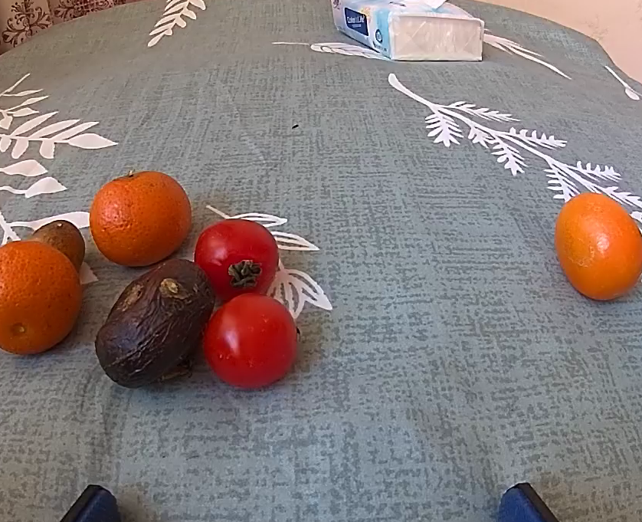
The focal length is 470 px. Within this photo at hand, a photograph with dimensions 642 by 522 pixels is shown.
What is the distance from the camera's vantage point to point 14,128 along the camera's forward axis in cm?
29.3

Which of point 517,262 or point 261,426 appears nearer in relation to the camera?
point 261,426

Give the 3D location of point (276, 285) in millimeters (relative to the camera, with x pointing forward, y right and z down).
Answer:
(164, -16, 8)

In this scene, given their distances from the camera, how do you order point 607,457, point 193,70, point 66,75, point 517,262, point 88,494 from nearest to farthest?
point 88,494 < point 607,457 < point 517,262 < point 193,70 < point 66,75

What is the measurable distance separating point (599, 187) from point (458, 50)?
0.643 ft

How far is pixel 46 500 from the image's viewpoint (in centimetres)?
9.8

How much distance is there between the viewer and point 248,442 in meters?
0.12

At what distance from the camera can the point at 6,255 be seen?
12.8cm

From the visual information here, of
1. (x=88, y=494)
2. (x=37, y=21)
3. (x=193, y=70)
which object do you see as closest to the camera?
(x=88, y=494)

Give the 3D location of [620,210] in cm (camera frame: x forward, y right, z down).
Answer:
(15.4, 11.3, -2.5)

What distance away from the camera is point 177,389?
128mm

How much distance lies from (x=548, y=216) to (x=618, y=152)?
132 millimetres

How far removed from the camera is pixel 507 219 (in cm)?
19.9

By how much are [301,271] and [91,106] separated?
24.2cm

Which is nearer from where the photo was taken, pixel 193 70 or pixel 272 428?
pixel 272 428

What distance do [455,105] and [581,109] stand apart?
121 millimetres

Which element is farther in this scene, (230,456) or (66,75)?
(66,75)

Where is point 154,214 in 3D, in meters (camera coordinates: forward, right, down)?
(0.160, -0.058, -0.018)

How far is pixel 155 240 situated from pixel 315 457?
9.6cm

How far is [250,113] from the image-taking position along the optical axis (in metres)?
0.28

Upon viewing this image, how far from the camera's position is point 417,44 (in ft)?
1.16

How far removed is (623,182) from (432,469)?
228mm

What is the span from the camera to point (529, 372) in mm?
136
